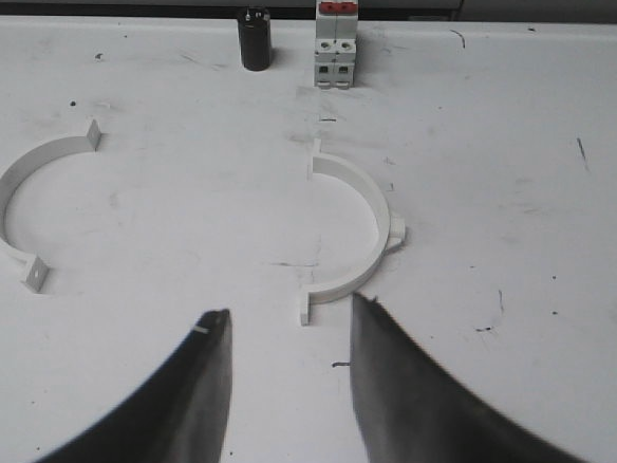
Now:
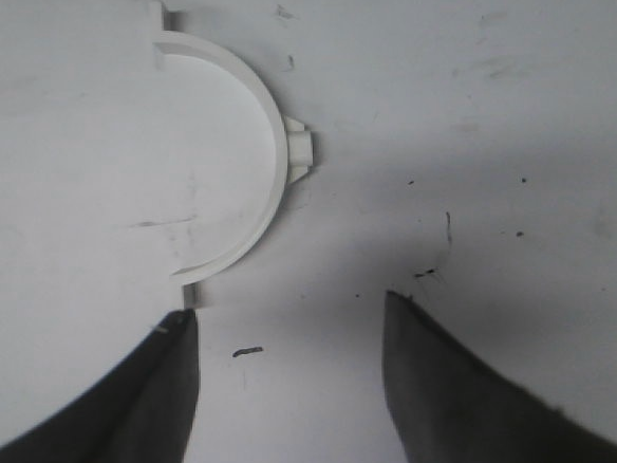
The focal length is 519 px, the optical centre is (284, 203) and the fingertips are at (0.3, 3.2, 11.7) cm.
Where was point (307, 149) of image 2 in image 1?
[403, 228]
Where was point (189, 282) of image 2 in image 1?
[306, 305]
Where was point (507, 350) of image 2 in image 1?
[548, 399]
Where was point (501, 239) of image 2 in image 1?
[541, 314]
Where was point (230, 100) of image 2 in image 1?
[351, 201]
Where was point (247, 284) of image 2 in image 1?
[348, 315]
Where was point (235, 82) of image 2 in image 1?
[354, 192]
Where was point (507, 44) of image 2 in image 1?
[535, 196]
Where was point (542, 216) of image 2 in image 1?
[570, 303]
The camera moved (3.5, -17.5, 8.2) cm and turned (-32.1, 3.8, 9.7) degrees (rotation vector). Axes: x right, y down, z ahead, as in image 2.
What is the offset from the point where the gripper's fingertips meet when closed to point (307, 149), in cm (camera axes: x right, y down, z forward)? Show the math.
Match in image 1: (403, 228)
Lens distortion: small
With the camera's turn undone = (403, 228) rotated by (32.1, -3.8, -9.7) degrees = (357, -108)
Disparity in y = -108 − 149 = -257 px
Pixels from centre = -108 − 203 = -311 px
Depth = (focal length × move down − pixels from centre × move ahead) ÷ disparity = (519 × (-17.5) − (-311) × 8.2) ÷ (-257) = (-9082.5 − (-2550.2)) ÷ (-257) = -6532.3 ÷ (-257) = 25.4 cm
Right of the camera = (x − centre x) × depth ÷ focal length = (307 − 284) × 25.4 ÷ 519 = 1.1 cm
Down from the camera = (y − centre y) × depth ÷ focal length = (149 − 203) × 25.4 ÷ 519 = -2.6 cm
Offset = (right, down, depth) − fingertips = (1.1, -2.6, 25.4) − (0.3, 3.2, 11.7) = (0.8, -5.8, 13.7) cm
Between the fingers? no
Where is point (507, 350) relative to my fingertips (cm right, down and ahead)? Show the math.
Match in image 1: (548, 399)
Lens distortion: small
With the camera's turn undone = (548, 399) rotated by (32.1, -3.8, -9.7) degrees = (503, 56)
Disparity in y = 56 − 350 = -294 px
Pixels from centre = 56 − 203 = -147 px
Depth = (focal length × move down − pixels from centre × move ahead) ÷ disparity = (519 × (-17.5) − (-147) × 8.2) ÷ (-294) = (-9082.5 − (-1205.4)) ÷ (-294) = -7877.1 ÷ (-294) = 26.8 cm
Right of the camera = (x − centre x) × depth ÷ focal length = (507 − 284) × 26.8 ÷ 519 = 11.5 cm
Down from the camera = (y − centre y) × depth ÷ focal length = (350 − 203) × 26.8 ÷ 519 = 7.6 cm
Offset = (right, down, depth) − fingertips = (11.5, 7.6, 26.8) − (0.3, 3.2, 11.7) = (11.2, 4.4, 15.1) cm
Between the fingers? no
